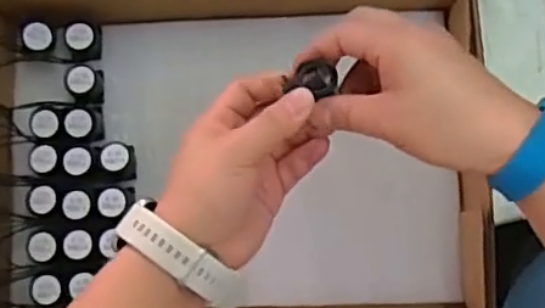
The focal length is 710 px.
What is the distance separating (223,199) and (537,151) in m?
0.160

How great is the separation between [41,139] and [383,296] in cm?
27.8

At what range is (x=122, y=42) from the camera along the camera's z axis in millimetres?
556

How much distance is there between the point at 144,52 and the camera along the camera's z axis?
0.554 m

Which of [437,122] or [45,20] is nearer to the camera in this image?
[437,122]

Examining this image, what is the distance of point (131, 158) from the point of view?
53.6 centimetres

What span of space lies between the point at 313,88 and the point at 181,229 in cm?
10.4

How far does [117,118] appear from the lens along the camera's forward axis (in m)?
0.552

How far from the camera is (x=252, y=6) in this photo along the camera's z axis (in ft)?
1.687

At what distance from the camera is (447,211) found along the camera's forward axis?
519 mm

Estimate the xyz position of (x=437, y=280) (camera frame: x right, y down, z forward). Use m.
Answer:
(0.119, 0.092, 0.517)

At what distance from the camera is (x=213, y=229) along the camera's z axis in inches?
14.78

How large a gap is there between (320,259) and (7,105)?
0.872ft

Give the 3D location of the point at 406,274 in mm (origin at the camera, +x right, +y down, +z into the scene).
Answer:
(99, 88, 524)

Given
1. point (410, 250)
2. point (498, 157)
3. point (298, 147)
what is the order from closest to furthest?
1. point (498, 157)
2. point (298, 147)
3. point (410, 250)

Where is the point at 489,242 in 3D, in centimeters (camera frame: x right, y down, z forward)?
(14.0, 5.7, 46.0)

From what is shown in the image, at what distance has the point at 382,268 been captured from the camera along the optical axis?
20.79 inches

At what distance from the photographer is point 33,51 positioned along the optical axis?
552 millimetres

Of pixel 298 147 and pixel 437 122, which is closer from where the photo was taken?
pixel 437 122

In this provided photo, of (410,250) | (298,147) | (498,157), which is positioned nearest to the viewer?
(498,157)

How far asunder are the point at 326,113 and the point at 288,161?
0.160ft

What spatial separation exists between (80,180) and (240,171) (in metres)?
0.193

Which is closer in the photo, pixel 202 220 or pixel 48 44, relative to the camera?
pixel 202 220
